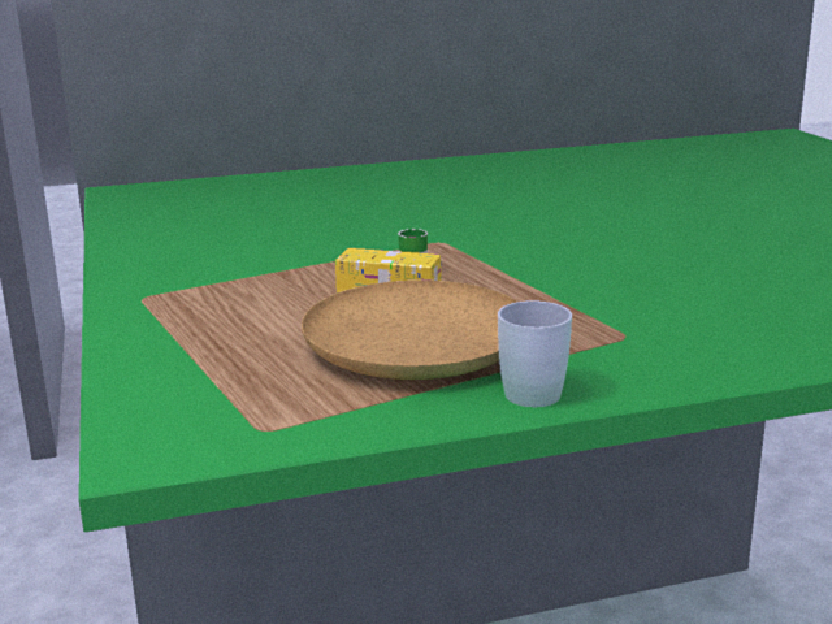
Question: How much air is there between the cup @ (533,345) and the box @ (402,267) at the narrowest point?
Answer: Approximately 20.1 cm.

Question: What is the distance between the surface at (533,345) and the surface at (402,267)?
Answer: Approximately 27.3 cm.

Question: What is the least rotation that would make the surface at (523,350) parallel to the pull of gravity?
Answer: Approximately 2 deg.

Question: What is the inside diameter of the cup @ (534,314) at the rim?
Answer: Approximately 5.4 cm.

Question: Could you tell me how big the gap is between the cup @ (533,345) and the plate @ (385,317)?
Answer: Approximately 1.1 cm.

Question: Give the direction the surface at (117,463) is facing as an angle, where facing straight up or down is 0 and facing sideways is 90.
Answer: Approximately 0 deg.

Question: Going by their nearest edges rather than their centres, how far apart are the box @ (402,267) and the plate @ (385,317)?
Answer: Approximately 1.2 cm.

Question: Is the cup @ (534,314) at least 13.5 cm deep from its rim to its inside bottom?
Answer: No.

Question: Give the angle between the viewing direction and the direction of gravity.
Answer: Approximately 69 deg.

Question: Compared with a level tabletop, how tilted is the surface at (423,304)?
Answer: Approximately 28 deg.

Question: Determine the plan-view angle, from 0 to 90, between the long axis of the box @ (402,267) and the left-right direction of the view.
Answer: Approximately 16 deg.

